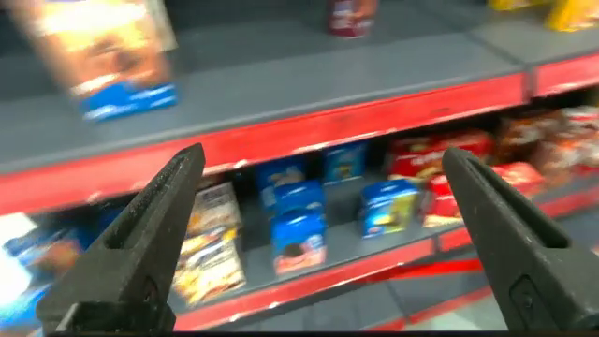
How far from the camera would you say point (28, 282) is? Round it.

It's roughly 0.56 m from the lens.

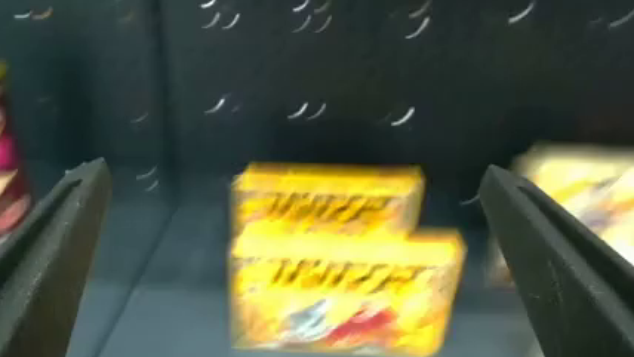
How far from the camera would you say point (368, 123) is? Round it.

It's roughly 0.54 m from the lens.

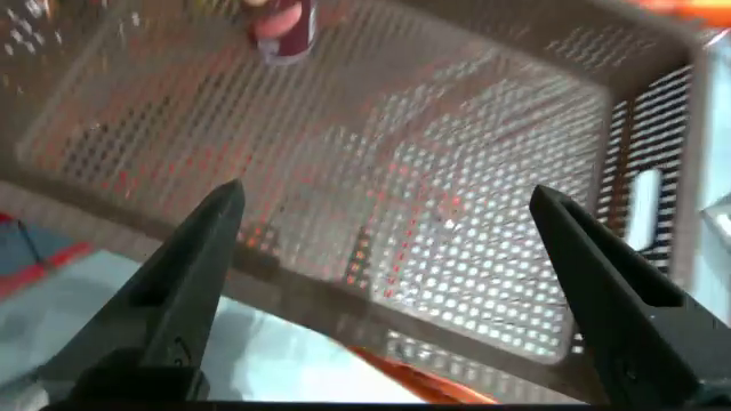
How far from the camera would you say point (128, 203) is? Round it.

It's roughly 0.31 m from the lens.

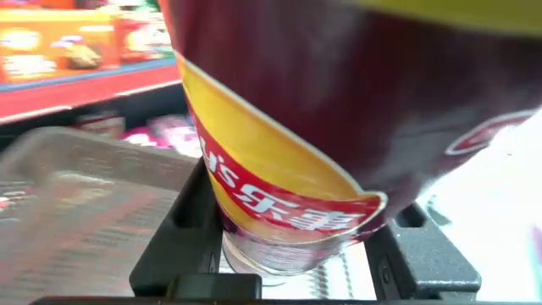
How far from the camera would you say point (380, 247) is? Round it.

It's roughly 0.09 m from the lens.

